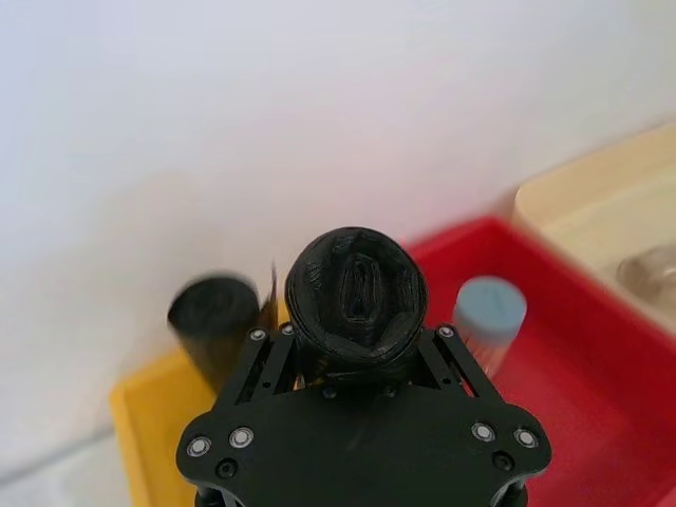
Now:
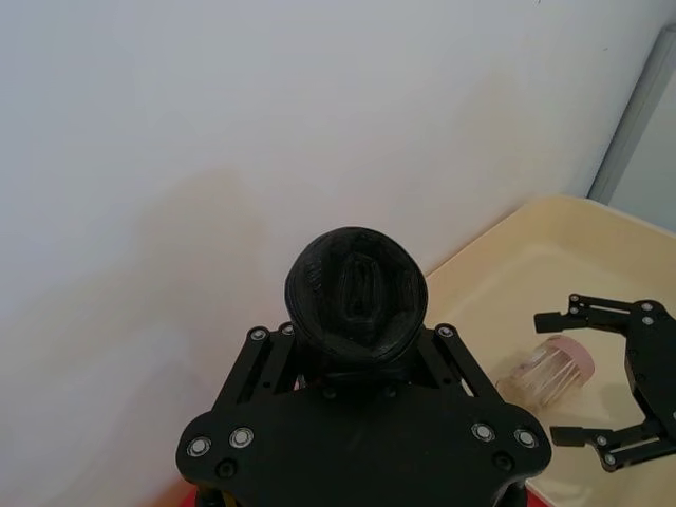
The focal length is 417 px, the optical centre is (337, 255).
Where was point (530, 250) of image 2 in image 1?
[667, 176]
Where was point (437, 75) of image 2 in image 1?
out of view
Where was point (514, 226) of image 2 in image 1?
[654, 144]
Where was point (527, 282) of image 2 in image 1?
[659, 203]
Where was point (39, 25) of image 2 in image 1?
out of view
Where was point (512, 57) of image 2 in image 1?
out of view
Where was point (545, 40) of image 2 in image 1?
out of view
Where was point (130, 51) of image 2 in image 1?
out of view
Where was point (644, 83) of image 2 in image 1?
out of view
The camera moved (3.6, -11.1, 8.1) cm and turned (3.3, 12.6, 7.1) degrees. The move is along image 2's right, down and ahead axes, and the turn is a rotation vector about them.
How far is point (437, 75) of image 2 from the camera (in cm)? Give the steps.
Same point in image 1: out of view, so can't triangulate
Depth ≈ 28.6 cm
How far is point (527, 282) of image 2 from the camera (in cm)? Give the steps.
Same point in image 1: (659, 203)
Lens distortion: small
With the camera's turn undone = (659, 203) rotated by (-3.3, -12.6, -7.1) degrees = (525, 203)
Shift in y = 203 - 282 = -79 px
Pixels from centre = 203 - 255 = -52 px
Depth = (focal length · move down - pixels from centre · move ahead) / shift = (417 · (-11.1) - (-52) · 8.1) / (-79) = (-4628.7 - (-421.2)) / (-79) = -4207.5 / (-79) = 53.3 cm
